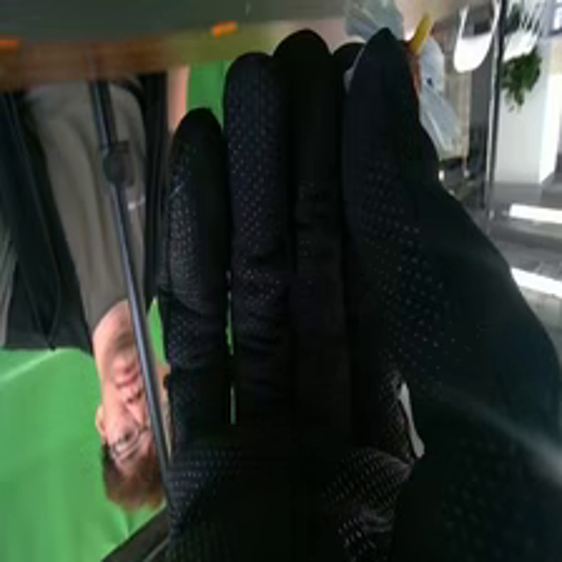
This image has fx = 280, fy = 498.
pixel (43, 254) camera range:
23.1 inches
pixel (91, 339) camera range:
27.3 inches
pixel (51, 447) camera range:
40.7 inches
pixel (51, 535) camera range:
41.7 inches
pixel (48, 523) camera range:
41.3 inches
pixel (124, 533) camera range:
48.2 inches
